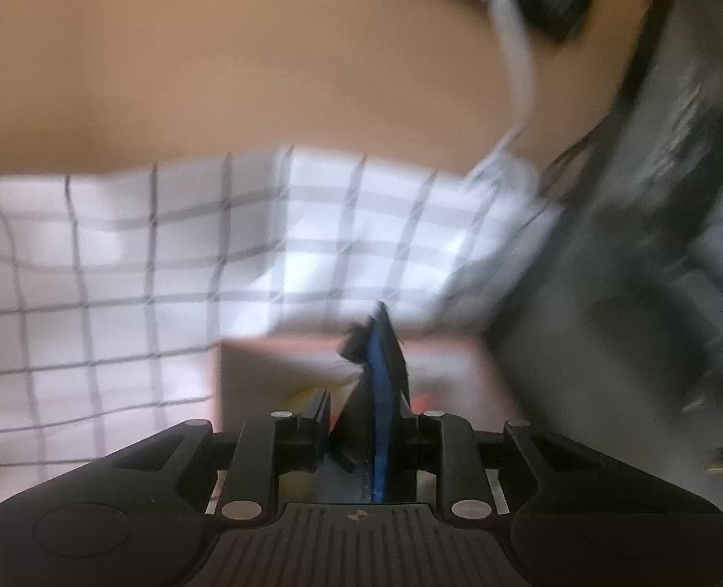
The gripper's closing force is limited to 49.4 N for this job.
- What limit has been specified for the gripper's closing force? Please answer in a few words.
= 49.4 N
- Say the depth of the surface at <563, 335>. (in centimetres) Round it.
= 28
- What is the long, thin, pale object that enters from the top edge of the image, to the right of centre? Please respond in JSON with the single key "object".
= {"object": "white cable"}
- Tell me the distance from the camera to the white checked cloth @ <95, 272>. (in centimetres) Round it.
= 19
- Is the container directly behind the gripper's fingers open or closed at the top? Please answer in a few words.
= Open at the top.
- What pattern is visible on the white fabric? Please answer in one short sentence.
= The white fabric has a grid pattern of dark lines.
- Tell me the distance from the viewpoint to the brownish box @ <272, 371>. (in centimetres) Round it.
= 24
